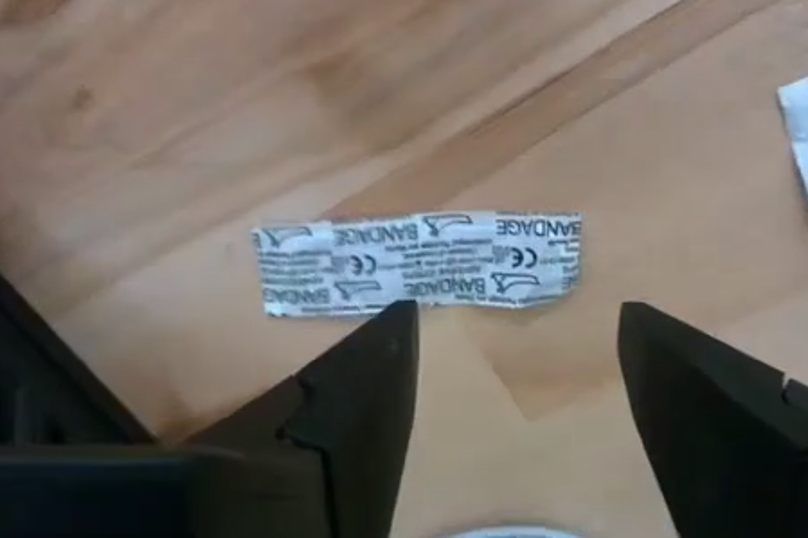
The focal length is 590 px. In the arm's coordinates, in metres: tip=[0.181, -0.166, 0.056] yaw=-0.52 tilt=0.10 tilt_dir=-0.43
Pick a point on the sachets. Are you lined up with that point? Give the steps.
Sachets: pixel (420, 261)
Spot straight below the gripper: (481, 235)
Error right in the picture ~ -0.016 m
Error up in the picture ~ -0.008 m
Picture right, in the arm's axes = (cos(yaw), sin(yaw)) = (cos(-0.52), sin(-0.52)) = (0.868, -0.497)
Picture up, in the arm's axes = (-sin(yaw), cos(yaw)) = (0.497, 0.868)
Move = error right * picture right + error up * picture up = -0.016 * (0.868, -0.497) + (-0.008) * (0.497, 0.868) = (-0.018, 0.001) m
New position = tip + move = (0.181, -0.166) + (-0.018, 0.001) = (0.163, -0.165) m
Length of the move = sqrt((-0.018)**2 + 0.001**2) = 0.018 m
Lined up (within 0.02 m)? 0.018 < 0.02, so yes
